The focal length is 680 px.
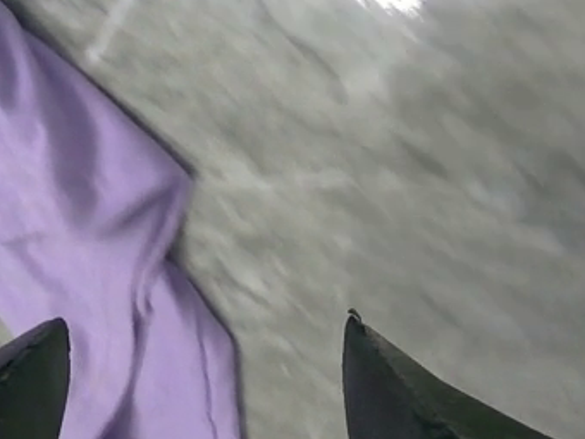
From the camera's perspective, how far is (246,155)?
209mm

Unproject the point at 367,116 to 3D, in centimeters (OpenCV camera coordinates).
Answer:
(1.9, -2.7, 18.3)

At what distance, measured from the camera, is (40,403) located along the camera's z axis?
12.1 centimetres

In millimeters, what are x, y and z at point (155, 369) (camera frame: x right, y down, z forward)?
(-58, 63, 280)

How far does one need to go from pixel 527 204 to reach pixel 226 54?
0.091 metres

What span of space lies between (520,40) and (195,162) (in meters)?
0.106

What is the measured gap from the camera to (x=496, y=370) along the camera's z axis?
0.662ft

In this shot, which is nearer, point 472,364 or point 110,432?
point 472,364

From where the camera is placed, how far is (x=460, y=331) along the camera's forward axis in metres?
0.202

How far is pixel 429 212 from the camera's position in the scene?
18.8 cm

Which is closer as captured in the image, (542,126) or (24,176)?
(542,126)

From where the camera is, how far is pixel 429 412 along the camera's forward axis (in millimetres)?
94

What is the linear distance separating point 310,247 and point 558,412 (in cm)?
8.6

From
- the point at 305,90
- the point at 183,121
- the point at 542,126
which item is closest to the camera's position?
the point at 542,126

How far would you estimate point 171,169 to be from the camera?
0.735ft

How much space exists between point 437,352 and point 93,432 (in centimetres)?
18.0

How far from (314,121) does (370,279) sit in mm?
52

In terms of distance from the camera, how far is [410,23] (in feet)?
0.543

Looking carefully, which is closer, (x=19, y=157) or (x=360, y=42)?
(x=360, y=42)

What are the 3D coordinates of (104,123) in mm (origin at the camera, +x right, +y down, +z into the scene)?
(-63, -32, 224)

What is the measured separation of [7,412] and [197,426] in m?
0.196

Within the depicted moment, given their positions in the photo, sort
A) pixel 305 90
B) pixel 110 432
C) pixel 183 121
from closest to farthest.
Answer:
pixel 305 90, pixel 183 121, pixel 110 432

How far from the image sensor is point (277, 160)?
0.204 meters
